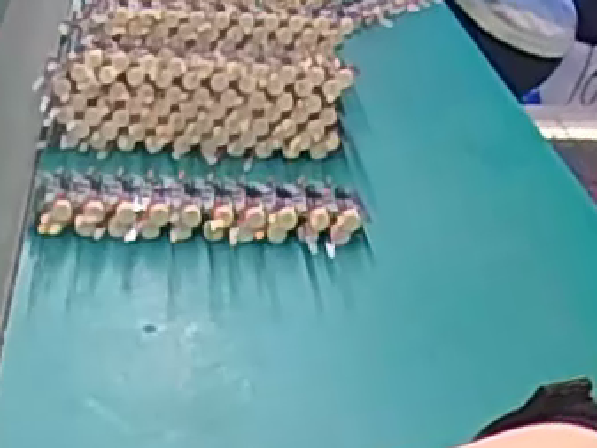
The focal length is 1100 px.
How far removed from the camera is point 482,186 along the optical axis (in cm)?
63.7

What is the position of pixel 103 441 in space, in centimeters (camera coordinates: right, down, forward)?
(-7.3, 8.1, 40.4)

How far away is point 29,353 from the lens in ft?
1.494

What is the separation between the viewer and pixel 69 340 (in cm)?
46.8

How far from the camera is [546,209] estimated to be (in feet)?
2.024

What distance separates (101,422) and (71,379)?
0.034 metres

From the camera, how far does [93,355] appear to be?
1.495ft

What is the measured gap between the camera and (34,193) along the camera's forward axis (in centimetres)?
55.6

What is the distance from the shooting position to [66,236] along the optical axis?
52.1 centimetres

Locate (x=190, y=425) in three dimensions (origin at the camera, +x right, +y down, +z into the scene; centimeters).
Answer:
(-4.2, 7.7, 41.8)

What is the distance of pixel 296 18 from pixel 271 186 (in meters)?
0.172

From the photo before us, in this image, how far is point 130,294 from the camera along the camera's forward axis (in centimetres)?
50.0

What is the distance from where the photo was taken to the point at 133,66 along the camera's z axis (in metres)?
0.610

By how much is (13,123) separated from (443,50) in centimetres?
33.8

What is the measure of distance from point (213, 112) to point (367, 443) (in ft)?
0.824

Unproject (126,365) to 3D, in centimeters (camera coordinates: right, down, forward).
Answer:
(-7.1, 5.8, 45.0)
